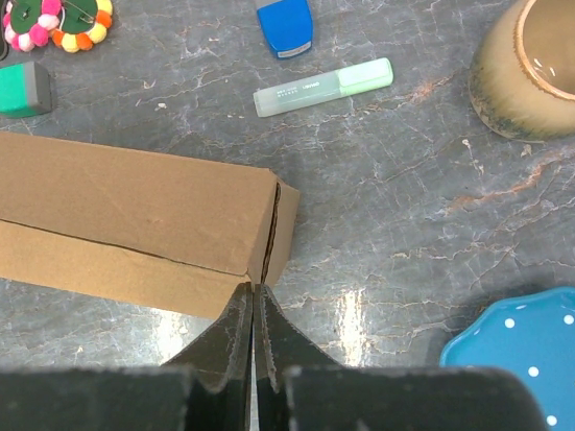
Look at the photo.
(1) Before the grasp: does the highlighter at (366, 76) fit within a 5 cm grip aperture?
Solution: Yes.
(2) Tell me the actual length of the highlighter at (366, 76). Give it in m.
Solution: ~0.115 m.
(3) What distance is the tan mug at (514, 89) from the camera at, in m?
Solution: ~0.262 m.
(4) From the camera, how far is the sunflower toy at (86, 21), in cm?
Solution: ~36.7 cm.
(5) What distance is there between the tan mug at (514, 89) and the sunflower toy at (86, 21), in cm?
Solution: ~35.4 cm.
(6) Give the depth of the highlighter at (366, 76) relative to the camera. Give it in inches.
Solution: ~13.2 in.
